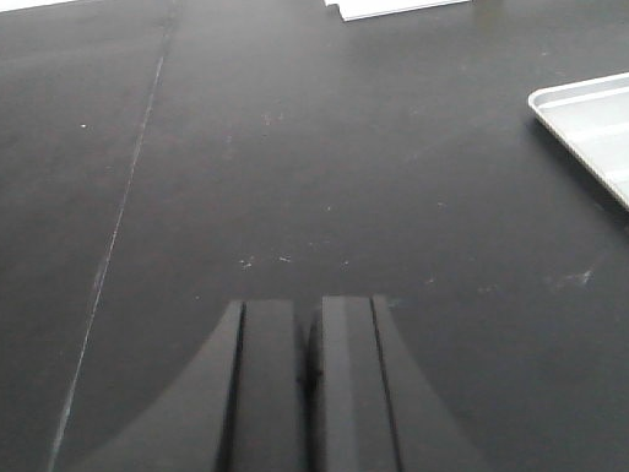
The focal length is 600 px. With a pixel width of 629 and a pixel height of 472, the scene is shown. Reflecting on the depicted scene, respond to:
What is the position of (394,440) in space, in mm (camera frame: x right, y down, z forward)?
(10, 26, 80)

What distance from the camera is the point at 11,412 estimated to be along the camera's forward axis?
0.272 meters

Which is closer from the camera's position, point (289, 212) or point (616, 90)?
point (289, 212)

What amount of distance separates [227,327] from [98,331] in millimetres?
222

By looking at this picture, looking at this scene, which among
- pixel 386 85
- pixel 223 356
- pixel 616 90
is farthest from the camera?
pixel 386 85

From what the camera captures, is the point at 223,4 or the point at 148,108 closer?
the point at 148,108

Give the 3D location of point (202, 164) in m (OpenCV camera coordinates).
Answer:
(-0.076, -0.048, 0.408)

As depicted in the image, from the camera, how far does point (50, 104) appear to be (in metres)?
0.514

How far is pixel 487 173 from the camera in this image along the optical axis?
0.361 meters

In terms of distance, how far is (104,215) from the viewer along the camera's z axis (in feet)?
1.238

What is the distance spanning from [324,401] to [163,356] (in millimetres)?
215

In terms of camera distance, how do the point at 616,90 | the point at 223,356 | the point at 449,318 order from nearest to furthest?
the point at 223,356, the point at 449,318, the point at 616,90

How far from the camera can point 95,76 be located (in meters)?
0.550

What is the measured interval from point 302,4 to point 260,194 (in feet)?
1.110

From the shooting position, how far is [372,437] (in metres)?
0.080

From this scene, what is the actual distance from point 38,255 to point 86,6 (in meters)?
0.475

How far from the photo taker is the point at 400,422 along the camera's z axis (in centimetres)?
8.0

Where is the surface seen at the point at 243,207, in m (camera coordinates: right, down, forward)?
(-0.043, -0.017, 0.365)

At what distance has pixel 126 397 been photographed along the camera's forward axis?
271mm

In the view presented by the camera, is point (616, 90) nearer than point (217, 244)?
No

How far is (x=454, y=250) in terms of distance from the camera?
31.6cm

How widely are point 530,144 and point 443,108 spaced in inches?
2.85

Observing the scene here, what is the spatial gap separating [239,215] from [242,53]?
0.246m
